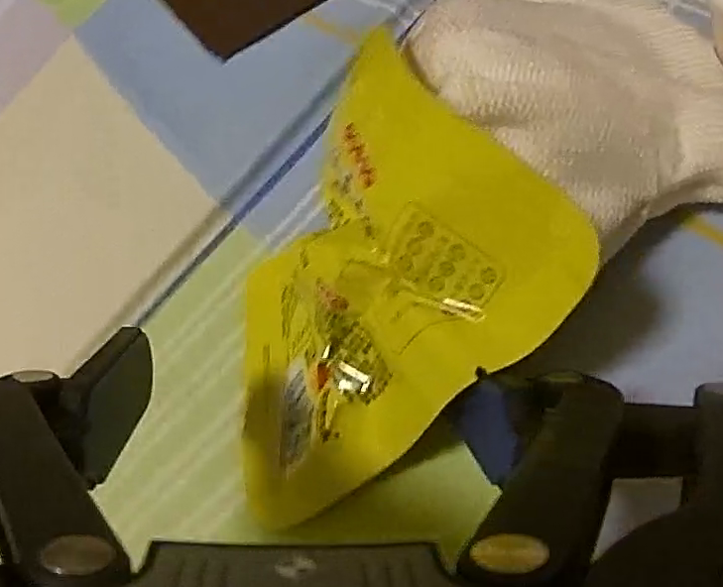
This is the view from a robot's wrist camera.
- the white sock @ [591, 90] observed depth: 5.6 in.
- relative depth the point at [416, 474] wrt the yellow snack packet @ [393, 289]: 1.0 in.
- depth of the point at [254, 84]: 9.8 in.
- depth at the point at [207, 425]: 7.8 in.
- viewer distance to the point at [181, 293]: 8.8 in.
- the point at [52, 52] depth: 13.0 in.
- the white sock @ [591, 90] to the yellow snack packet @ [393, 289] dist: 2.3 in.
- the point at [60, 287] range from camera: 9.8 in.
